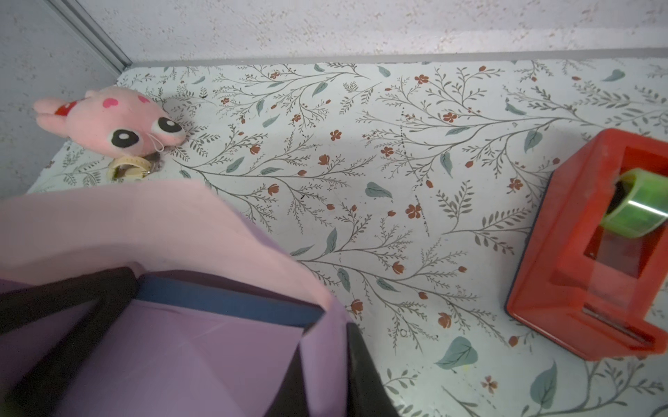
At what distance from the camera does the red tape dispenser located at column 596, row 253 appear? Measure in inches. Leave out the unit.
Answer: 6.5
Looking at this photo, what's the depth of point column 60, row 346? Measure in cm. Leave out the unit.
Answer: 10.3
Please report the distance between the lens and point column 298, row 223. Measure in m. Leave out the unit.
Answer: 0.273
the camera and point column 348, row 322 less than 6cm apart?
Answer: no
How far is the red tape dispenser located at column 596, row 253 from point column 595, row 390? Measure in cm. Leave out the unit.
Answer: 9.7
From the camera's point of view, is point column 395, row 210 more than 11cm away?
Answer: yes
